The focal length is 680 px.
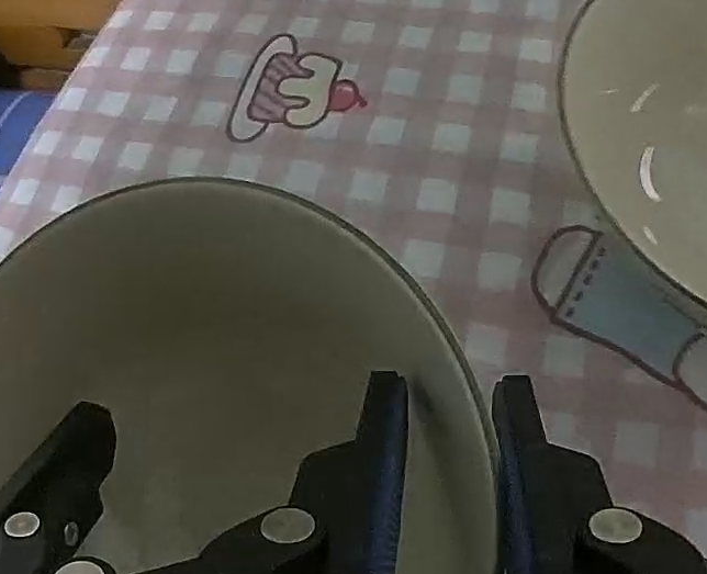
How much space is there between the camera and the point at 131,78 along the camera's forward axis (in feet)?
0.899

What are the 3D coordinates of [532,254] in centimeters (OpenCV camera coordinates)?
(5.7, -1.0, 21.0)

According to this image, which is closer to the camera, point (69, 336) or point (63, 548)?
point (63, 548)

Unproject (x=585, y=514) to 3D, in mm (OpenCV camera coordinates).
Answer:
(29, 30, 81)

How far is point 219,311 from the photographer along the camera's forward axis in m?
0.146

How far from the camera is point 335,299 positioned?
5.03 inches

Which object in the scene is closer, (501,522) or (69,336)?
(501,522)

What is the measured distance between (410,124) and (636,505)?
0.150 m

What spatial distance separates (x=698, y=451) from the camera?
175 millimetres

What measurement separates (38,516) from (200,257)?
0.063 m

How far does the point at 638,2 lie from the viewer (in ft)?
0.534

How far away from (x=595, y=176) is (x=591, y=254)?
0.229ft

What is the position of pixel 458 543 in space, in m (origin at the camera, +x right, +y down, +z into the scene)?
(0.016, 0.043, 0.106)

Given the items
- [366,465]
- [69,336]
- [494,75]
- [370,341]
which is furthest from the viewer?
[494,75]

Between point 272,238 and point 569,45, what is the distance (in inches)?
3.47

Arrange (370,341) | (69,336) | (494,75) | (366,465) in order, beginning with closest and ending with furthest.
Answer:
(366,465)
(370,341)
(69,336)
(494,75)

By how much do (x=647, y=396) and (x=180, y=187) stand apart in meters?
0.142

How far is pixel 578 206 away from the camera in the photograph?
0.213 m

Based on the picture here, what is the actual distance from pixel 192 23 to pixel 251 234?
7.54 inches

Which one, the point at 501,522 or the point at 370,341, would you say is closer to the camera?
the point at 501,522

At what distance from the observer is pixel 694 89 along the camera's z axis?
0.578 ft

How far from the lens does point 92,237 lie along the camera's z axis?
0.452ft

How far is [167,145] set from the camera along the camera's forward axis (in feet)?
0.833
